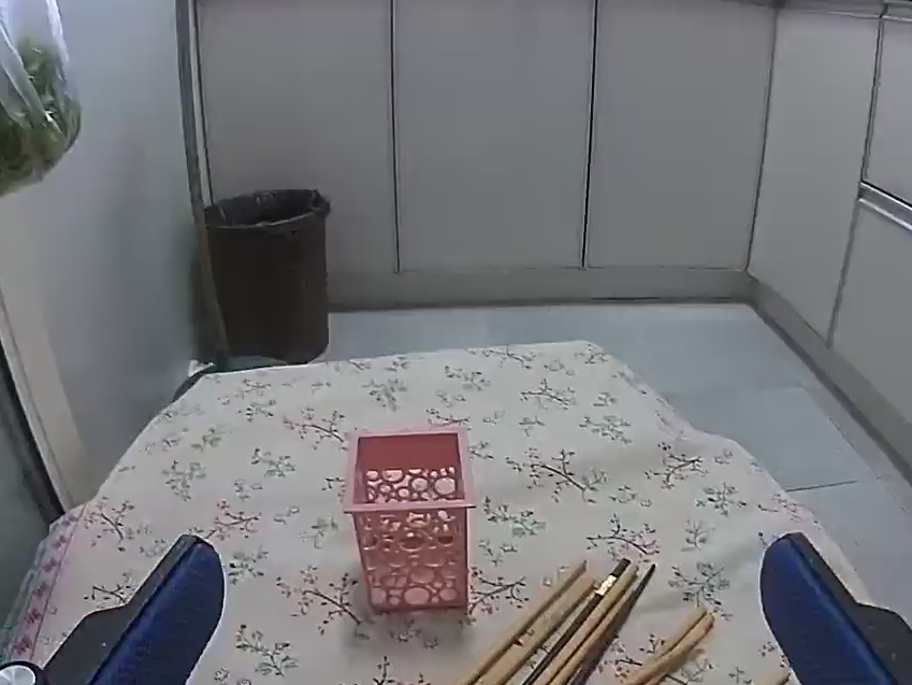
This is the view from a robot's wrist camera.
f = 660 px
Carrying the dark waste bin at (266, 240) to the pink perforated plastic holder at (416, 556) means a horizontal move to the right in the frame.
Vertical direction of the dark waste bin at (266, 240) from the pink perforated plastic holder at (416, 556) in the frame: up
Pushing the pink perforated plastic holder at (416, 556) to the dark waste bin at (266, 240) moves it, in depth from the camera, farther
